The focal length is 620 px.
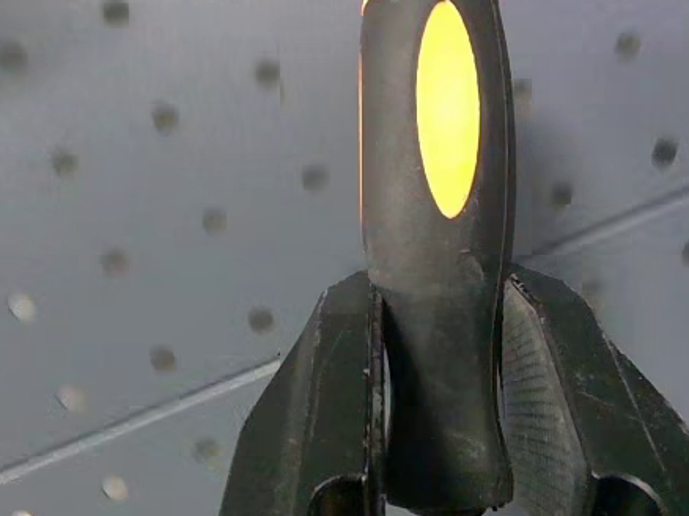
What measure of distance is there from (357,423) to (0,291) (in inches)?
4.97

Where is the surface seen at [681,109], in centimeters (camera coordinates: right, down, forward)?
(8.4, -3.7, 14.7)

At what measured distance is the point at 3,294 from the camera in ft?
0.52

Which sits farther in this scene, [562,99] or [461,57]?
[562,99]

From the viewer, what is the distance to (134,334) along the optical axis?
0.16m

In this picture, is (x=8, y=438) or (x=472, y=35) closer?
(x=472, y=35)

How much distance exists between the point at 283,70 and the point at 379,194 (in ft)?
0.23

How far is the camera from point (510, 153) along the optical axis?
9.0cm

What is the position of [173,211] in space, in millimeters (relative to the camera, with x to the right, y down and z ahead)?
(-42, -11, 152)

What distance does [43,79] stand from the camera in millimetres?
147

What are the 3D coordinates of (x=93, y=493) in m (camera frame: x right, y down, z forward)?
(-0.067, 0.063, 0.169)

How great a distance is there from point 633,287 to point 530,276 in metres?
0.08

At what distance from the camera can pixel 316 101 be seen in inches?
5.78

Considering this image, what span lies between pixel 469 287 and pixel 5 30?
5.02 inches

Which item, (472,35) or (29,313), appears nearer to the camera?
(472,35)

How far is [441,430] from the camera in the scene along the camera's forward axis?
8.5 cm

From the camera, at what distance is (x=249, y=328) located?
0.518ft

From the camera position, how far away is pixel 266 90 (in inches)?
5.78

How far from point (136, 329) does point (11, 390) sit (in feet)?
0.12

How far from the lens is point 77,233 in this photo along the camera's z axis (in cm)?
15.4

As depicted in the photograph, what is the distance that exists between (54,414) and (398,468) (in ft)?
0.37
